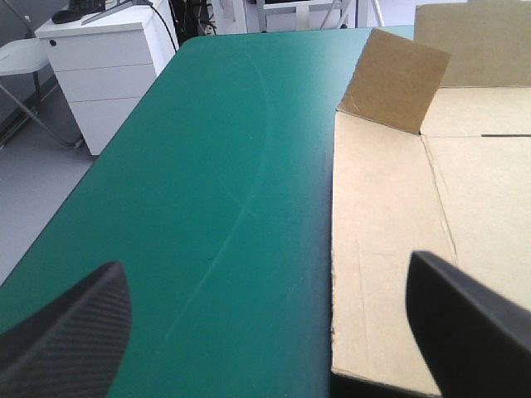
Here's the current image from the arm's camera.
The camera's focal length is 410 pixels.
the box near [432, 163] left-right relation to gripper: right
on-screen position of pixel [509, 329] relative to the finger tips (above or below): below
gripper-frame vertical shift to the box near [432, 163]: down 62 mm
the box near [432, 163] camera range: 420 mm
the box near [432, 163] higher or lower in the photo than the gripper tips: higher
